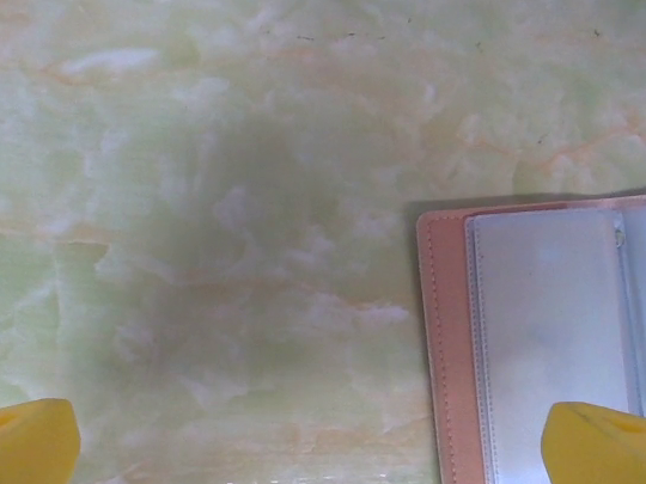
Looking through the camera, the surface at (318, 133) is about 6.5 in away.
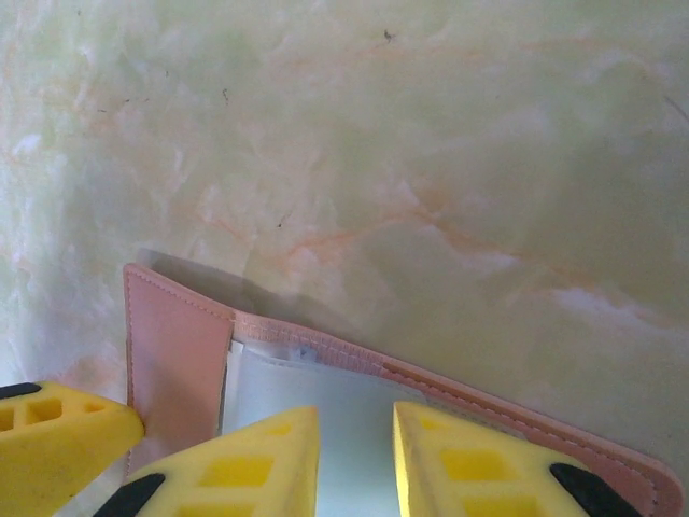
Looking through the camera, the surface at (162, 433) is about 5.9 in away.
